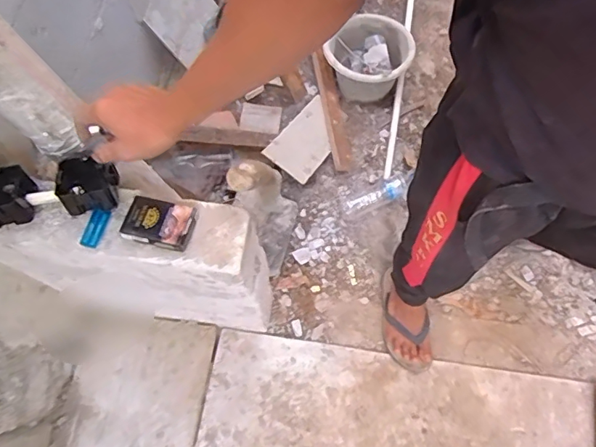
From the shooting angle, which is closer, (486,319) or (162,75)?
(486,319)

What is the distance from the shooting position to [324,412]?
3.753ft

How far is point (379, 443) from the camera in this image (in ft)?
3.690

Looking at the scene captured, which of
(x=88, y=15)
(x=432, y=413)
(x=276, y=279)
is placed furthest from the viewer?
(x=276, y=279)

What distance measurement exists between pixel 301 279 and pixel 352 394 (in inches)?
12.02

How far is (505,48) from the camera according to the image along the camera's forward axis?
0.297 m

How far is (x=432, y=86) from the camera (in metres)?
1.508

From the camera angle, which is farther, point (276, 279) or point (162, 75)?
point (162, 75)

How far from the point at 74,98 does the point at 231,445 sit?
80.0 centimetres

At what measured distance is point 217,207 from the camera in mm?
701

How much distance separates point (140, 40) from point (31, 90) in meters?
0.730

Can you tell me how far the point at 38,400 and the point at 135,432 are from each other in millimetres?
211

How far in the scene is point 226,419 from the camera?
3.703 ft

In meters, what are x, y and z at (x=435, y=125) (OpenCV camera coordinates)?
(0.161, -0.115, 0.586)

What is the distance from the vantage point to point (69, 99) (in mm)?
660

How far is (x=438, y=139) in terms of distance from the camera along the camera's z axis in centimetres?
58.6

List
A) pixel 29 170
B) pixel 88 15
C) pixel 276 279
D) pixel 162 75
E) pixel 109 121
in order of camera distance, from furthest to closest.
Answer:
pixel 162 75
pixel 276 279
pixel 88 15
pixel 29 170
pixel 109 121

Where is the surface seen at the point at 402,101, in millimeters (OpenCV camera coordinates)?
(307, -359, 1468)

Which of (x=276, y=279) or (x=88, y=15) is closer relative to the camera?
(x=88, y=15)

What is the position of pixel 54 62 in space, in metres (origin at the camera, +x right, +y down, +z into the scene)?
(-0.468, -0.310, 0.975)

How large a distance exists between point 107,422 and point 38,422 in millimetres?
136

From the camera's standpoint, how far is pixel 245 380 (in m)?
1.165

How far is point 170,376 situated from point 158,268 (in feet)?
1.726
